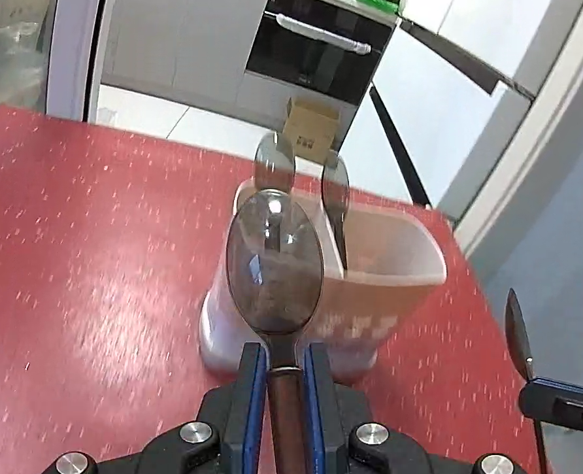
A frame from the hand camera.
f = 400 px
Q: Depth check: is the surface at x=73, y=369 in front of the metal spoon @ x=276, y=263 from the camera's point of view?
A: no
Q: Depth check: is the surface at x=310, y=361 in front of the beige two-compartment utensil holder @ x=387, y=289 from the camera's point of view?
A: yes
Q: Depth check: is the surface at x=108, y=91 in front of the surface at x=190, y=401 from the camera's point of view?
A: no
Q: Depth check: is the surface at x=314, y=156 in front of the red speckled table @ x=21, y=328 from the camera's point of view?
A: no
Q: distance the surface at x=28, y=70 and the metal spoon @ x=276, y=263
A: around 31.1 inches
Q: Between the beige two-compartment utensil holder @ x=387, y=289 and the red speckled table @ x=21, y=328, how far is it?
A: around 11.1 inches
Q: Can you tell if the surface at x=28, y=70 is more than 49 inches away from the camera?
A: no
